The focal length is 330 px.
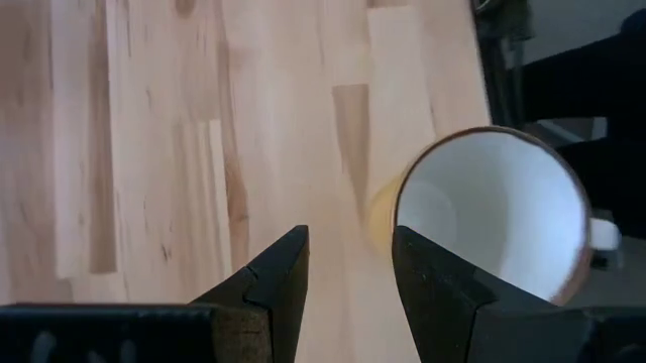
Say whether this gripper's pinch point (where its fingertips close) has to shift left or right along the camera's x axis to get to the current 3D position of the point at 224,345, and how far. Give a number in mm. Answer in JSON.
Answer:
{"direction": "left", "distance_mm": 22}

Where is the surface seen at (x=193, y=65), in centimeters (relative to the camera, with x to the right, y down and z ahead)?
(-11.1, -10.0, 27.2)

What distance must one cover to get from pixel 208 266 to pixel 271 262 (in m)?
0.199

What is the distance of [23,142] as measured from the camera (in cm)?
25.6

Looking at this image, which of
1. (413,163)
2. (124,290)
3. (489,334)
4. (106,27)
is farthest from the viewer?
(106,27)

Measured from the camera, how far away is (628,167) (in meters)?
0.283

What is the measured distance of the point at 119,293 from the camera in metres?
0.247

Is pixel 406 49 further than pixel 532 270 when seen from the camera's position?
Yes

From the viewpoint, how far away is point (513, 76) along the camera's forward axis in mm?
283

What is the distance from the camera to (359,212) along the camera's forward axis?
0.266 meters

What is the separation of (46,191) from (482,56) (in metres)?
0.378

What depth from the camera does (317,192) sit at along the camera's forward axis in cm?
26.6

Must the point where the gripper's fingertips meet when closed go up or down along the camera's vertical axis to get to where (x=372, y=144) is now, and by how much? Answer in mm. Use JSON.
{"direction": "up", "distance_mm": 52}

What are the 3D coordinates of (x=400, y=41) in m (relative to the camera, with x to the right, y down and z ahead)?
(0.066, -0.125, 0.286)

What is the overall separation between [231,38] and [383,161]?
166 mm

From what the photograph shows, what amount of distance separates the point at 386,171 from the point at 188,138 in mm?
164

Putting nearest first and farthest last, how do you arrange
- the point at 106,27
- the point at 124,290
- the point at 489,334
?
the point at 489,334 < the point at 124,290 < the point at 106,27

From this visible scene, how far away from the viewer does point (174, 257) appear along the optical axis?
253mm

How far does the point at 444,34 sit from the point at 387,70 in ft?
0.208

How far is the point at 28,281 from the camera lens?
24.4 centimetres

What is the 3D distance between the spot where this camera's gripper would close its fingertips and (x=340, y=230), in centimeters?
15.5

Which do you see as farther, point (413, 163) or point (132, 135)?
point (132, 135)

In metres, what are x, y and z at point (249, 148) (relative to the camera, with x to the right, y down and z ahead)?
(-0.062, -0.029, 0.267)

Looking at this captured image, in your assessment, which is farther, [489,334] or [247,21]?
[247,21]

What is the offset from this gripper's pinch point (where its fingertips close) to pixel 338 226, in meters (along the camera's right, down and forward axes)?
(0.001, 0.015, 0.154)

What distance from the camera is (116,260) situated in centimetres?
25.0

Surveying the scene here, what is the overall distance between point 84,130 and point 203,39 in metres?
0.121
